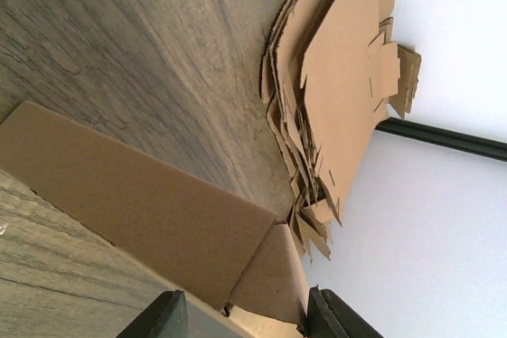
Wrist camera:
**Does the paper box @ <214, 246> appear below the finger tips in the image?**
No.

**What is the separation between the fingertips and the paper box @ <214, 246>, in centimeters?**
Approx. 1.9 cm.

